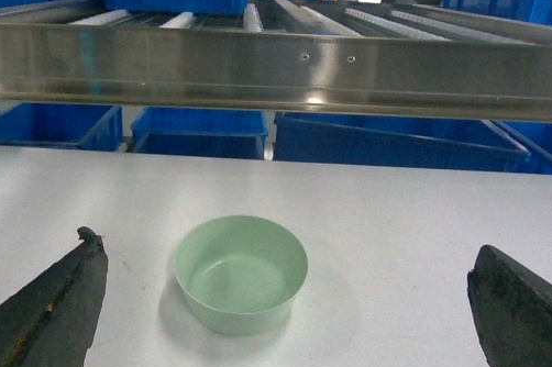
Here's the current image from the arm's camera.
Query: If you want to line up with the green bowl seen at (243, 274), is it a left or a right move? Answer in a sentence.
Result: For alignment with the green bowl seen at (243, 274), the direction of travel is left.
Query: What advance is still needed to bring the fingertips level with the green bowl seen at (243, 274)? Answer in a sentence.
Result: Only counting the approach direction, the green bowl seen at (243, 274) is forward of the fingertip plane by 243 millimeters.
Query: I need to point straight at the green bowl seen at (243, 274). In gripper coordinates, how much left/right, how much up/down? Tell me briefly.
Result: Shift 22 millimeters left and 252 millimeters down.
